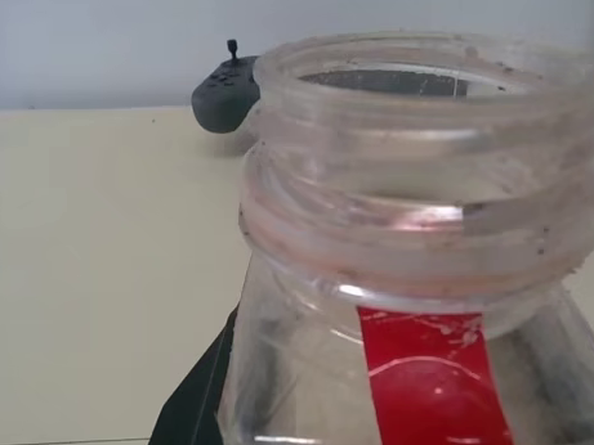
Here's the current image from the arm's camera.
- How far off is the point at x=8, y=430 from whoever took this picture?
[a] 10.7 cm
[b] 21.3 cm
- [b]
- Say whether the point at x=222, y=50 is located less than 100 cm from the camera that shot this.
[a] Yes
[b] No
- [a]
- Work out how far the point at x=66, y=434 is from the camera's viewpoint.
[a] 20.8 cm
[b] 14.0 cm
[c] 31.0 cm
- [a]
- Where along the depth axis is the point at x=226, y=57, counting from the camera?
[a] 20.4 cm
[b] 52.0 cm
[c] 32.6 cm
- [b]
